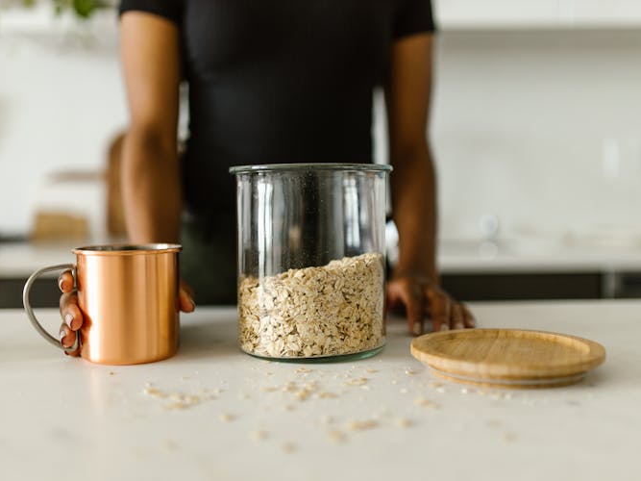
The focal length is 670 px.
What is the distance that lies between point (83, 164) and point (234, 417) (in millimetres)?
1902

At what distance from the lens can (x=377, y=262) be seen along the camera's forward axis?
68 centimetres

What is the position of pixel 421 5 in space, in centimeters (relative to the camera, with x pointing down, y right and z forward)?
(-40, 17, 116)

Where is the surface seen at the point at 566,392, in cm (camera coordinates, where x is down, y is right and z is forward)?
(12, 20, 54)

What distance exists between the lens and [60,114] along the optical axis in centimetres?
219

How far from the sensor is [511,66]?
2234mm

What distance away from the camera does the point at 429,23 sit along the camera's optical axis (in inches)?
45.7

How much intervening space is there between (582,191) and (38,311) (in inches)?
73.1

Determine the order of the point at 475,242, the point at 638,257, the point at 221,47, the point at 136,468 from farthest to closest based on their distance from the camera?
the point at 475,242, the point at 638,257, the point at 221,47, the point at 136,468

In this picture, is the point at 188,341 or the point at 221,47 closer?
the point at 188,341

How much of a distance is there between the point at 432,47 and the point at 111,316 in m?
0.79

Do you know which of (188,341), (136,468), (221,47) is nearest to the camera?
(136,468)

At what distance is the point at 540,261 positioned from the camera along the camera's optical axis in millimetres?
1705

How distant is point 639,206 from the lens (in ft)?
7.45

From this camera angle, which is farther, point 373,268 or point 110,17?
point 110,17

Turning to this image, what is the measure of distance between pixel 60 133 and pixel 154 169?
1361 millimetres

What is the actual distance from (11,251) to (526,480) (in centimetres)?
172

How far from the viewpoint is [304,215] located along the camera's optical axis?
2.13ft

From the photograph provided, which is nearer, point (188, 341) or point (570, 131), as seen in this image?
point (188, 341)

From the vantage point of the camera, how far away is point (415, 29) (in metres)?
1.16

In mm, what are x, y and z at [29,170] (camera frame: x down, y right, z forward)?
(-230, -960, 2201)

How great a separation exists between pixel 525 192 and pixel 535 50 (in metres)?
0.47

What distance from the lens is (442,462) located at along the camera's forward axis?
16.1 inches
